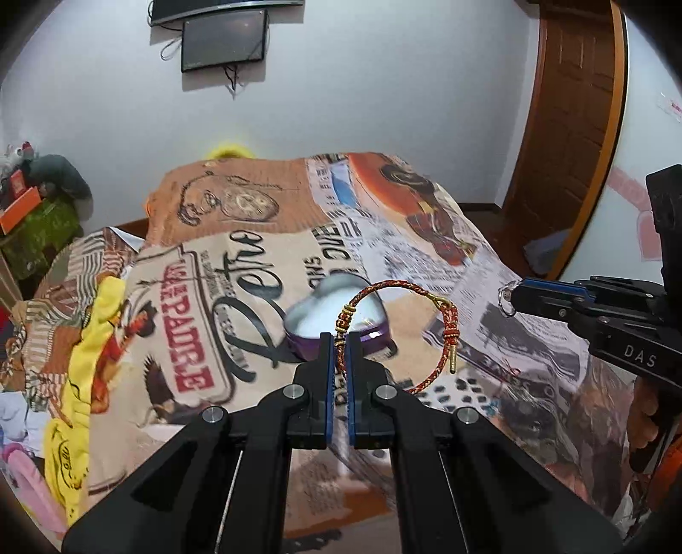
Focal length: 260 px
What depth does the camera see the spot at x=297, y=142 at, in mm? Just the number.
Answer:
1255
What depth does the camera see the spot at x=484, y=243 at, in mm? Just the number.
Answer:
540
What depth does the camera see the spot at x=300, y=155 at, in mm? Just the number.
Answer:
1308
What depth does the camera see the spot at x=238, y=436 at, in mm? Just the number.
Answer:
62
What depth does the camera see the spot at x=211, y=138 at, in mm? Just the number.
Answer:
1075
What depth does the camera see the spot at x=368, y=72 at, in mm? Just the number.
Answer:
1078
Compute the depth of the spot at x=206, y=82 in camera coordinates. Use mm. Just the number.
Answer:
871
The spot at x=211, y=138 from the spot at x=300, y=155, distance, in mm? Just the number.
Answer:
494
